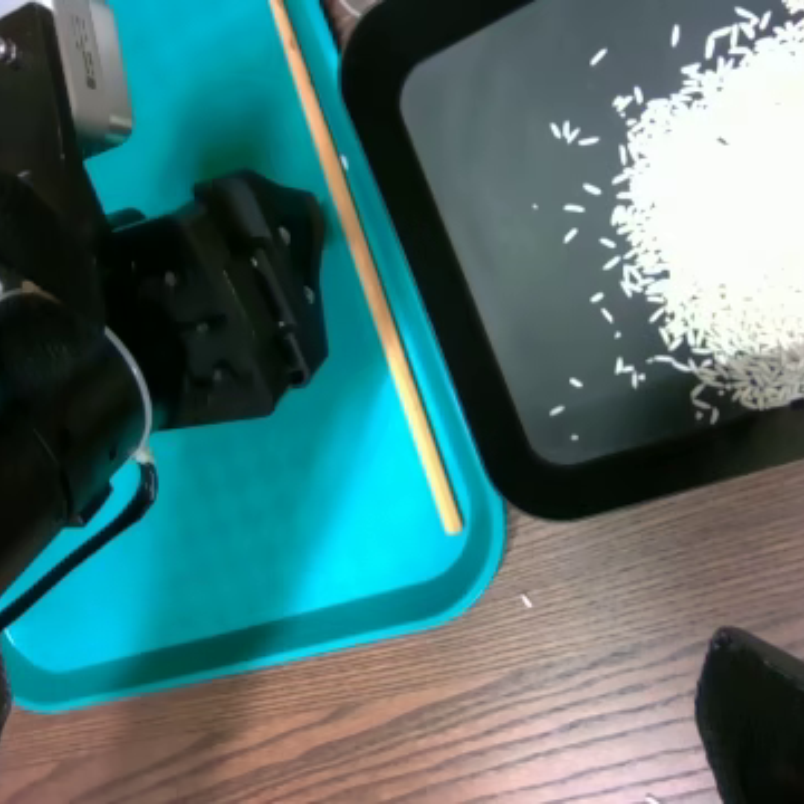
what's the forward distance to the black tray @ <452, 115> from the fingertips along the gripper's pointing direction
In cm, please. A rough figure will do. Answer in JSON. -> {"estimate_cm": 22}
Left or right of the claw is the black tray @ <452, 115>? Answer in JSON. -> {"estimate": "right"}
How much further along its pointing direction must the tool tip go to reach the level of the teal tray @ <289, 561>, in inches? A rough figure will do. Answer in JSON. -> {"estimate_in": 8}
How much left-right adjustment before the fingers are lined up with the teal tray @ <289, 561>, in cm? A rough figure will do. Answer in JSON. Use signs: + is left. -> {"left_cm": 3}
